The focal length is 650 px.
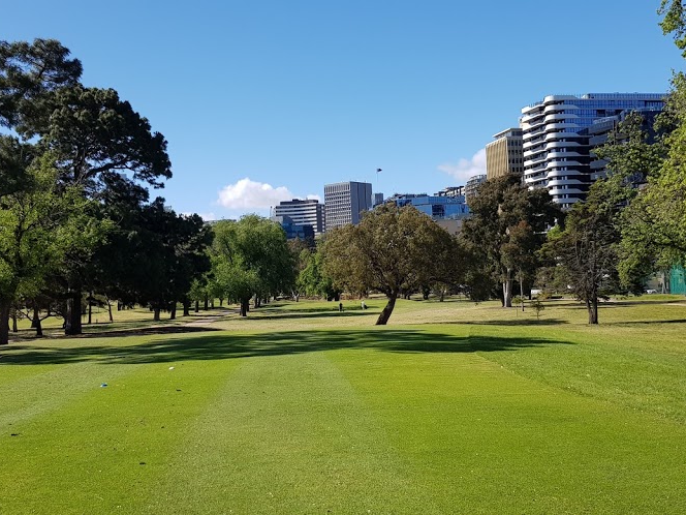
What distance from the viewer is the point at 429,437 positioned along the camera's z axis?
30.1 feet

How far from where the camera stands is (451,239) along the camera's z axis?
4660 cm

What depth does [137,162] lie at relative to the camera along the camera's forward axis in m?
53.9

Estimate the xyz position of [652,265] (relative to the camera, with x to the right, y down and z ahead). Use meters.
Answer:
(21.49, 0.54, 45.69)

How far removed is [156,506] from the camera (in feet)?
20.9

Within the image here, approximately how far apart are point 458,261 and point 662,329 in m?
13.6

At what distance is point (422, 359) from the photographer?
2024 centimetres

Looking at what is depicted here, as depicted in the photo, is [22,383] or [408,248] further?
[408,248]

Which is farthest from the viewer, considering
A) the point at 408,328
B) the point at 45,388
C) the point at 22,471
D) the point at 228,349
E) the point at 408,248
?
the point at 408,248

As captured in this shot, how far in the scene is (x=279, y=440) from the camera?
9.21 meters

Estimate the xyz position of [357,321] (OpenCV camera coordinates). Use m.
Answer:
(1.35, 5.78, 59.37)

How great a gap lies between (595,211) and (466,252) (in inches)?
441

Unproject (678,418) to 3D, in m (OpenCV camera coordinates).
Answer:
(5.38, 2.58, 10.57)

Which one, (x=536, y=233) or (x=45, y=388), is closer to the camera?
(x=45, y=388)

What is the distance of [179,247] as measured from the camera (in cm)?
6101

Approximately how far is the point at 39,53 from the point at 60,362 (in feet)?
61.9

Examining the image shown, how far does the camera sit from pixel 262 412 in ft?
37.6

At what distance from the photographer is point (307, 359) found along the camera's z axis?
20.8 metres

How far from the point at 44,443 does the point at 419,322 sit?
160 feet

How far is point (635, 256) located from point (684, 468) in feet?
127

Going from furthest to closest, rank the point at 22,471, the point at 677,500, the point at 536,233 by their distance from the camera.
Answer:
the point at 536,233, the point at 22,471, the point at 677,500

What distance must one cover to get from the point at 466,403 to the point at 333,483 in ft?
18.0

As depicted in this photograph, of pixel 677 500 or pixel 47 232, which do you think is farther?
pixel 47 232
